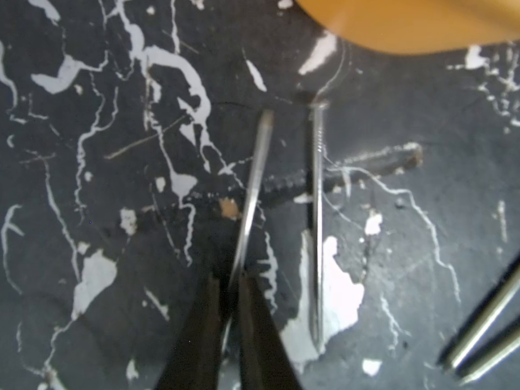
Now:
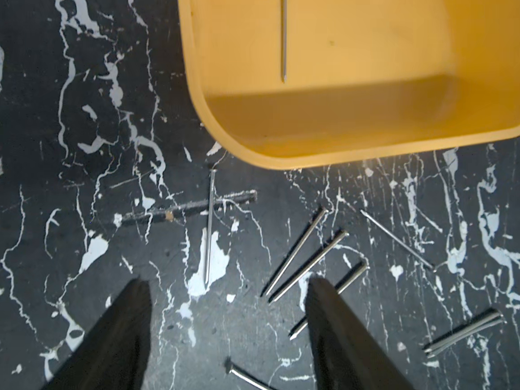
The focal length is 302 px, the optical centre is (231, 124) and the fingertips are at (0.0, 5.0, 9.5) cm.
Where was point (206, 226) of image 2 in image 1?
[308, 225]
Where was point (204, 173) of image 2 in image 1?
[297, 113]
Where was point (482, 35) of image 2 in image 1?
out of view
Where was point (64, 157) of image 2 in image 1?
[12, 104]
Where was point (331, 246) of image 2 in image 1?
out of view
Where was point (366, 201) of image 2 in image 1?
out of view
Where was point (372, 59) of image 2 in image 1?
out of view
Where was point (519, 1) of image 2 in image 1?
out of view
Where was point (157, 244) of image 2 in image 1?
[212, 263]
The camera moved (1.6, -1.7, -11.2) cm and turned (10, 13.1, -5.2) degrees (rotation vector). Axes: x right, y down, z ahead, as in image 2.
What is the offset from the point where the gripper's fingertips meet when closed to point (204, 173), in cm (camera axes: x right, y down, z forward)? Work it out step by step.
In image 1: (297, 113)
Lens distortion: small
With the camera's turn undone = (297, 113) rotated by (-10, -13.1, 5.2) degrees = (225, 169)
Shift in x = 225 − 204 = 21 px
Pixels from centre = 225 − 231 = -6 px
Depth = (focal length × move right − pixels from centre × move ahead) ÷ shift = (302 × 1.6 − (-6) × (-11.2)) ÷ 21 = (483.2 − 67.2) ÷ 21 = 416 ÷ 21 = 19.8 cm
Right of the camera ≈ -1.8 cm
Down from the camera ≈ 3.0 cm
Offset = (right, down, depth) − fingertips = (-1.8, 3.0, 19.8) − (0.0, 5.0, 9.5) = (-1.8, -2.0, 10.3) cm
Would closing now pinch that exact spot? no
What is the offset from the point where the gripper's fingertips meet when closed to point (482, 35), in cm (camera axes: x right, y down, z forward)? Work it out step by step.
In image 1: out of view, so can't triangulate
Depth ≈ 23.2 cm
Right of the camera ≈ 19.3 cm
Down from the camera ≈ -6.4 cm
Offset = (right, down, depth) − fingertips = (19.3, -6.4, 23.2) − (0.0, 5.0, 9.5) = (19.3, -11.4, 13.7) cm
Would closing now pinch that exact spot? no
